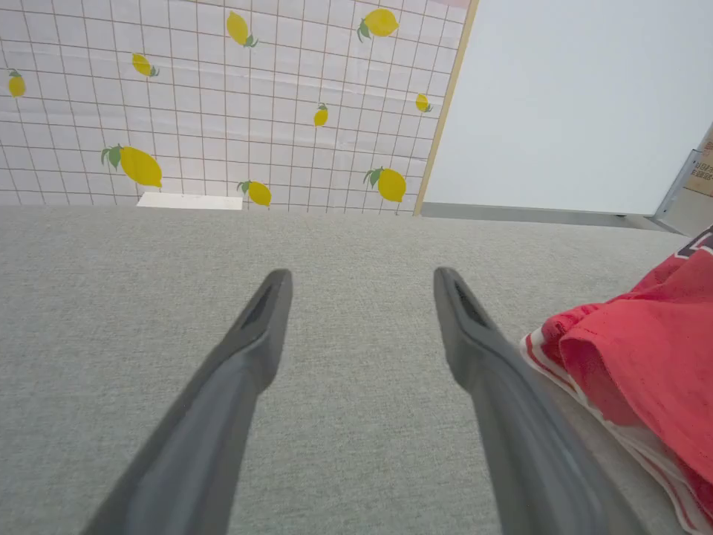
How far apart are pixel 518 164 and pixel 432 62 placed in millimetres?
578

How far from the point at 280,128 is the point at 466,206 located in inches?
29.03

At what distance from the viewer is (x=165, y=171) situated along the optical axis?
0.803 meters

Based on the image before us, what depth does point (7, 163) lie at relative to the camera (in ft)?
2.352

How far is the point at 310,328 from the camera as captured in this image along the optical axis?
0.792 feet

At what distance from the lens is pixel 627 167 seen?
4.364 ft

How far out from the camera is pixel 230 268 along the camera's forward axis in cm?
28.1

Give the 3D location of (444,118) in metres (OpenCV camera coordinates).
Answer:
(0.216, -0.367, 0.879)

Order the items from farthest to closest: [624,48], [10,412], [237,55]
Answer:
1. [624,48]
2. [237,55]
3. [10,412]

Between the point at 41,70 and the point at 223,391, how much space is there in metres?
0.903

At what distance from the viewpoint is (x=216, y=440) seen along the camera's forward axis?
0.062 metres

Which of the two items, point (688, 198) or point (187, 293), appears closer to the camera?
point (187, 293)

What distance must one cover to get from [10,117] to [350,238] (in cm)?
80.2

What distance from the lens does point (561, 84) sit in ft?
3.543

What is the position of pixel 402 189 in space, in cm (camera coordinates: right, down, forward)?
(12.5, -21.2, 96.8)

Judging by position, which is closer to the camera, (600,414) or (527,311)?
(600,414)

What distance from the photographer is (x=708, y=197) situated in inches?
78.35

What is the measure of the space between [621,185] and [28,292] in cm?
171.5

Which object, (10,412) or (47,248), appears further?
(47,248)

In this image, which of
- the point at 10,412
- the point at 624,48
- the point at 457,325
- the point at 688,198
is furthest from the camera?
the point at 688,198

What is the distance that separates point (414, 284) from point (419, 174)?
2.335 ft

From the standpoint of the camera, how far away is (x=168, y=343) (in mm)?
212

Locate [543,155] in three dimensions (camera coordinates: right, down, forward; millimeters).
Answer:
(632, -380, 1219)
